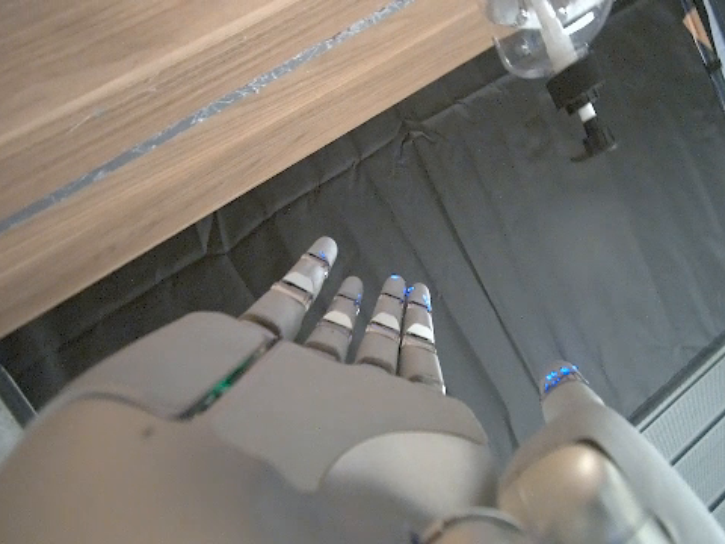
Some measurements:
Pixel <32, 222> is how far from the camera (centimetres)? Format: JSON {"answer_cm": 36.8}
Pixel <239, 171> is how far from the camera (centimetres)? Format: JSON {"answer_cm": 52.1}
Pixel <494, 381> is how far from the camera (centimetres)? Format: JSON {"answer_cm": 67.6}
Pixel <399, 32> is how far from the camera (centimetres)? Format: JSON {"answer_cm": 43.4}
Pixel <607, 309> is how far from the camera (centimetres)? Format: JSON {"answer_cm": 69.6}
Pixel <692, 247> is how far from the camera (centimetres)? Format: JSON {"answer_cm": 70.7}
How far off is pixel <722, 117> from whoever took this picture (centimetres)? Format: JSON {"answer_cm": 71.0}
From pixel <32, 222>, how far is pixel <239, 171> (centimetres)? Format: JSON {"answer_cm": 22.7}
